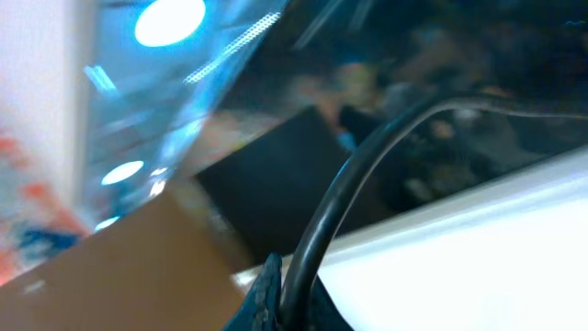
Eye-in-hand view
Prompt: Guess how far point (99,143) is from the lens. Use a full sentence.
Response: The camera sees point (99,143) at a depth of 147.2 centimeters.

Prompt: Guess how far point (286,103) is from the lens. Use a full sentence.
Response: The camera sees point (286,103) at a depth of 139.8 centimeters.

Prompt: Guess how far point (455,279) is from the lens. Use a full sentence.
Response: The camera sees point (455,279) at a depth of 50.3 centimeters.

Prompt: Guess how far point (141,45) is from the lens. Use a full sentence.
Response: The camera sees point (141,45) at a depth of 112.9 centimeters.

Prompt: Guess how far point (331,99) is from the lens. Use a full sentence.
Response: The camera sees point (331,99) at a depth of 124.5 centimeters.

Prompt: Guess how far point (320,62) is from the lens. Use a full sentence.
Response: The camera sees point (320,62) at a depth of 121.3 centimeters.

